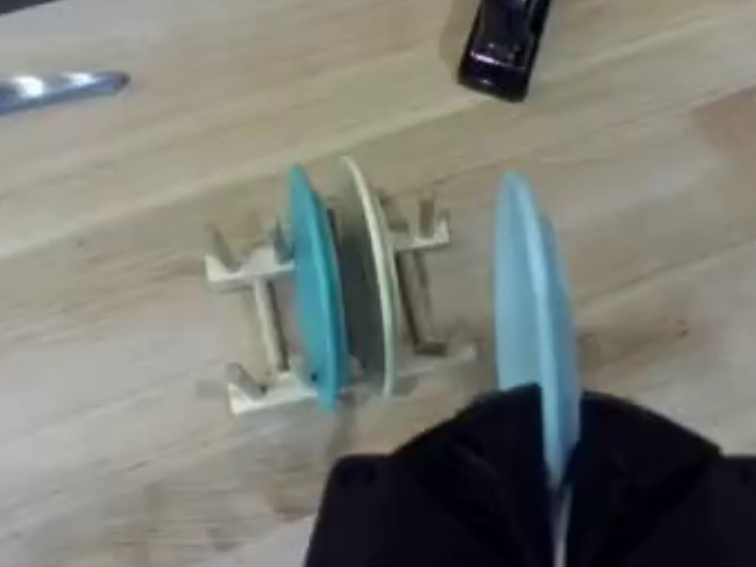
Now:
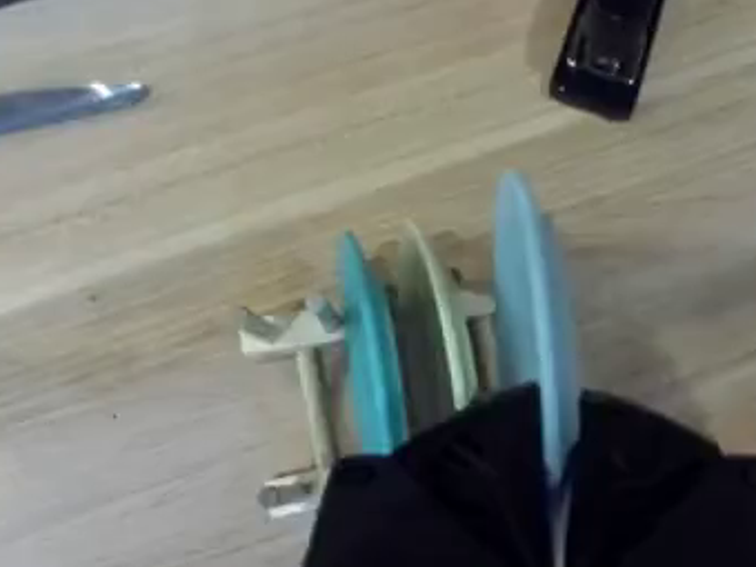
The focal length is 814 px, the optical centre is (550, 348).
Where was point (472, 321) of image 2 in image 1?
[398, 254]
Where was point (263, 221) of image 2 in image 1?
[224, 181]
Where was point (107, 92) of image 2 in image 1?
[94, 79]
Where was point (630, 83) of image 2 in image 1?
[522, 73]
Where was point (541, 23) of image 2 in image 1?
[449, 27]
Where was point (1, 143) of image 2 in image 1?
[3, 120]
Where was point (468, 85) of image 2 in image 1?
[391, 75]
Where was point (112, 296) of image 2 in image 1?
[98, 242]
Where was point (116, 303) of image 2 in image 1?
[101, 247]
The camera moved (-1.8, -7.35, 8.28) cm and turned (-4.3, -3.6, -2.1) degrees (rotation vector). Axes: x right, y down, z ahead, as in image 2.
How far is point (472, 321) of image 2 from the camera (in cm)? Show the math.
Same point in image 1: (398, 254)
Lens distortion: small
With the camera's turn undone = (398, 254) rotated by (4.3, 3.6, 2.1) degrees = (454, 188)
Parallax in y = 188 - 321 = -133 px
Pixels from centre = 188 - 348 = -160 px
Depth = (focal length * move down - pixels from centre * move ahead) / parallax = (814 * (-7.35) - (-160) * 8.28) / (-133) = (-5982.9 - (-1324.8)) / (-133) = -4658.1 / (-133) = 35.0 cm
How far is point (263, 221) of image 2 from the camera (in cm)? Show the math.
Same point in image 1: (224, 181)
Lens distortion: small
With the camera's turn undone = (224, 181) rotated by (4.3, 3.6, 2.1) degrees = (284, 110)
Parallax in y = 110 - 221 = -111 px
Pixels from centre = 110 - 348 = -238 px
Depth = (focal length * move down - pixels from centre * move ahead) / parallax = (814 * (-7.35) - (-238) * 8.28) / (-111) = (-5982.9 - (-1970.64)) / (-111) = -4012.26 / (-111) = 36.1 cm
